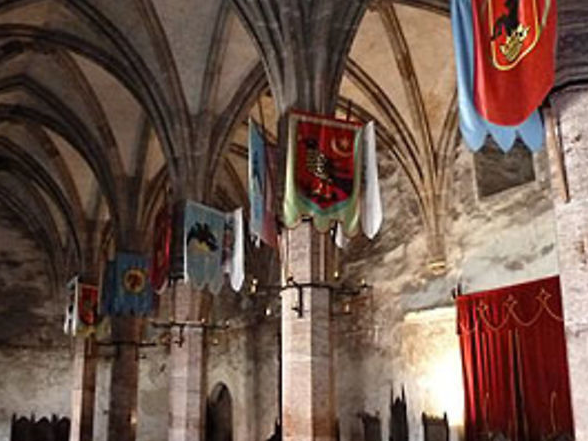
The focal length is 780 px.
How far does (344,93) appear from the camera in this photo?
15.7 meters

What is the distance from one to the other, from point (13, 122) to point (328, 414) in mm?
13580

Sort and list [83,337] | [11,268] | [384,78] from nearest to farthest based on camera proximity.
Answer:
[384,78] < [83,337] < [11,268]

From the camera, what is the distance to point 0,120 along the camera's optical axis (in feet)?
59.9

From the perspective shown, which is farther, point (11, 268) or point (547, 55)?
point (11, 268)

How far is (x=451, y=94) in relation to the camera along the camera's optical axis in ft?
48.8

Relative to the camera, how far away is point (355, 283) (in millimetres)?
18179

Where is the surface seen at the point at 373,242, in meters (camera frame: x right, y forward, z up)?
(1.79, 17.81, -0.50)

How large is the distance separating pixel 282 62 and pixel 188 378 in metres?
5.63

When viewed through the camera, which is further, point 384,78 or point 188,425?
point 384,78

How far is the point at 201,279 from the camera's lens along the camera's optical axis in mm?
11689

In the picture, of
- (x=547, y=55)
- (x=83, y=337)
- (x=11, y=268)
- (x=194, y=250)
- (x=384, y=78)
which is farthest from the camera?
(x=11, y=268)

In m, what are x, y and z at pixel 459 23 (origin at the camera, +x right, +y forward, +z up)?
(1.40, 6.71, 1.68)

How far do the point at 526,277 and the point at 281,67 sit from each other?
19.9ft

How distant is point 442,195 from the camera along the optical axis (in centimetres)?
1543

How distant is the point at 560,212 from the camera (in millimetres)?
5559

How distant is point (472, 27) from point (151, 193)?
41.6 feet

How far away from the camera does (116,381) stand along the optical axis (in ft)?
51.8

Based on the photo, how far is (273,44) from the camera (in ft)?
32.4

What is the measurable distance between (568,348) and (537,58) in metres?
2.03

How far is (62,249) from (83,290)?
603cm

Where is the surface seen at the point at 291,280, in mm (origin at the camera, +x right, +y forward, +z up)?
(-34, 8875, -683)
